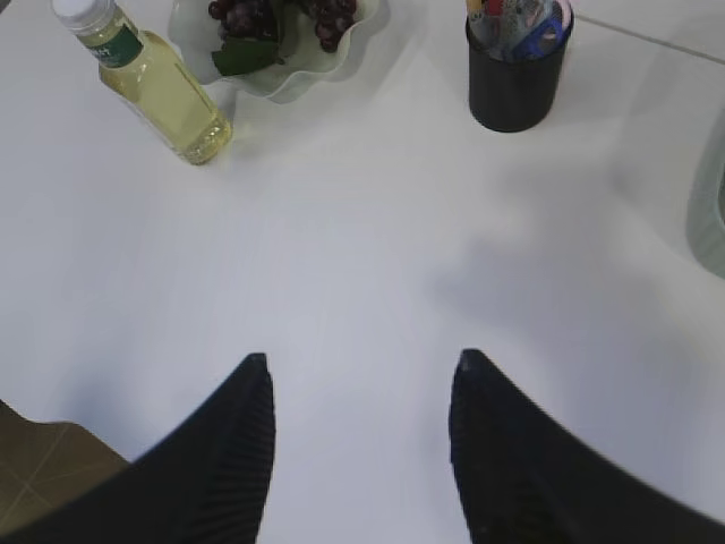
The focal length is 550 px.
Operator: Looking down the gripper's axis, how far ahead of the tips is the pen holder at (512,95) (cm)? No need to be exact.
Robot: 38cm
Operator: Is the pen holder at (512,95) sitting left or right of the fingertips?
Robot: right
